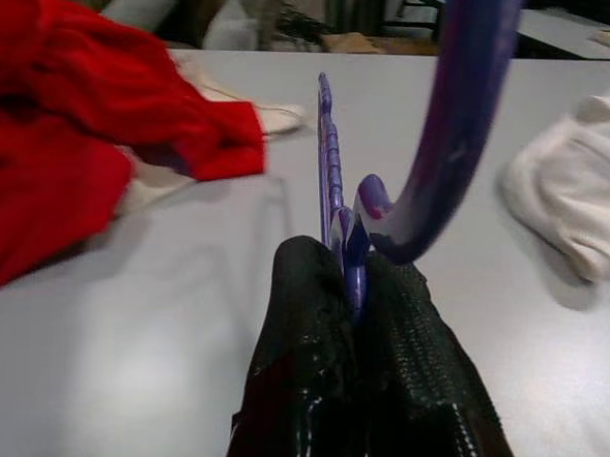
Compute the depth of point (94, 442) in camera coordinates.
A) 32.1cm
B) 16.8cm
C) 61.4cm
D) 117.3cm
B) 16.8cm
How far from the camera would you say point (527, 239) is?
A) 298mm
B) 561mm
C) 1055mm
A) 298mm
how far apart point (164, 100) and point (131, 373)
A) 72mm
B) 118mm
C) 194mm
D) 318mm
C) 194mm
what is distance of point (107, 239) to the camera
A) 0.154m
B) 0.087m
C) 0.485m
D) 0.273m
D) 0.273m
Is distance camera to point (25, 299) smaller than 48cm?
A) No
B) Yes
B) Yes
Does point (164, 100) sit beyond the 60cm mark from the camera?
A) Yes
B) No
B) No
